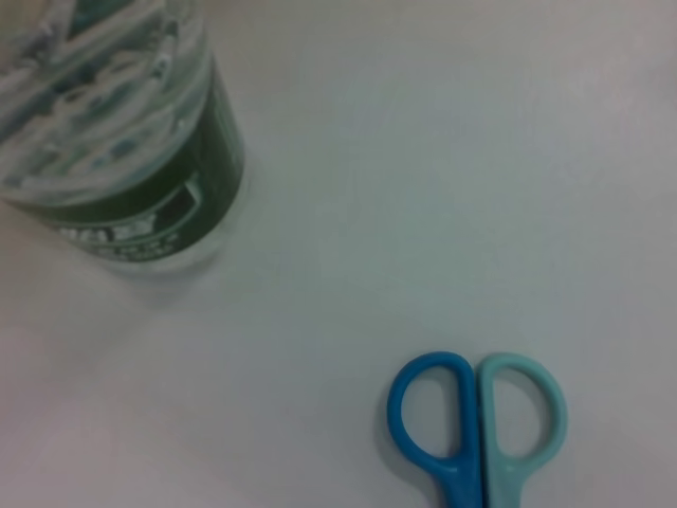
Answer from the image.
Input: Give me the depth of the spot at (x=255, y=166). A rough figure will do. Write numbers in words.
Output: Nine inches.
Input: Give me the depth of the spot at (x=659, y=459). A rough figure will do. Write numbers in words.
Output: Eight inches.
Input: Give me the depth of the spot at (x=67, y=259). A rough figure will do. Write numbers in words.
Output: Eight inches.
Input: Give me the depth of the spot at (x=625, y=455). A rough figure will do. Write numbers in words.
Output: Eight inches.
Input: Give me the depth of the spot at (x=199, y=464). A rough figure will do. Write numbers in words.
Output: Eight inches.
